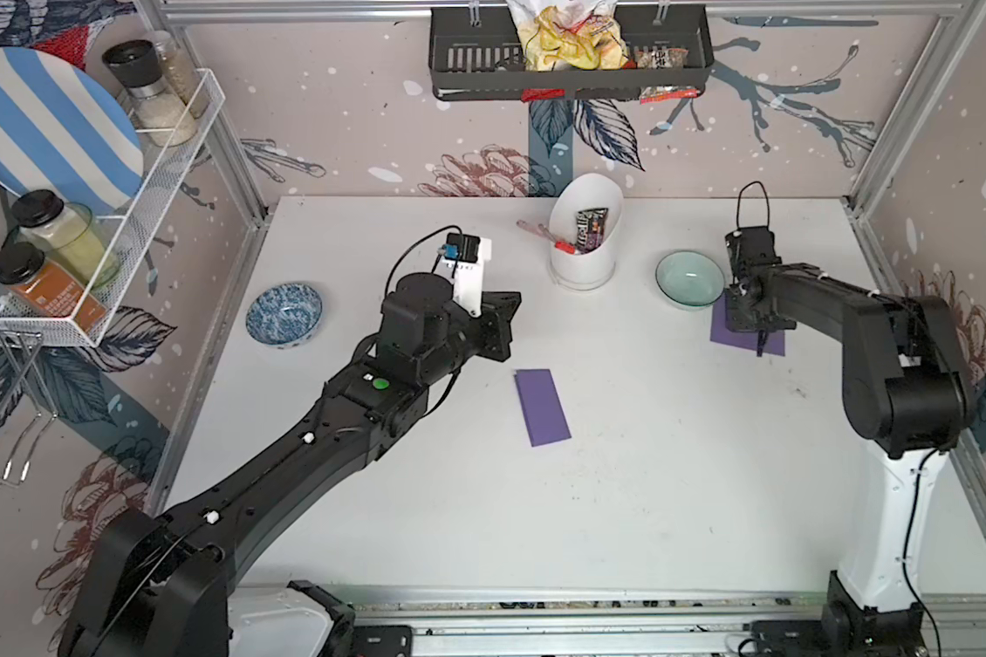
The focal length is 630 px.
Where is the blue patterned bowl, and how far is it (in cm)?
(286, 315), 106.6 cm
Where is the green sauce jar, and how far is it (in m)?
(68, 235), 0.658 m
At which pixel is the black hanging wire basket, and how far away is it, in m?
(475, 51), 0.961 m
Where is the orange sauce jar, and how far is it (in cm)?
(50, 289), 62.5 cm
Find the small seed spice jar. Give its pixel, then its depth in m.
(177, 65), 0.861 m
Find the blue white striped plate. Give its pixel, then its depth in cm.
(65, 136), 74.6 cm
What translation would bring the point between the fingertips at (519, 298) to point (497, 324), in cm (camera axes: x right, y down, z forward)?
-2.3, 2.1, -10.7
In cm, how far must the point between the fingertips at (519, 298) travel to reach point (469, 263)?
12.7
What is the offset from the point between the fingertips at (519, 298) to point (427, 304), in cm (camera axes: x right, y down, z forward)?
-8.7, -0.8, -20.1
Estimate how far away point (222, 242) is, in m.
1.191
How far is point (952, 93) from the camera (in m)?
1.022
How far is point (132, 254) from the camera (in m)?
0.744
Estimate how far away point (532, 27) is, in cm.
88.9
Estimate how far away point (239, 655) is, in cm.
51.1
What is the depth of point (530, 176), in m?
1.247
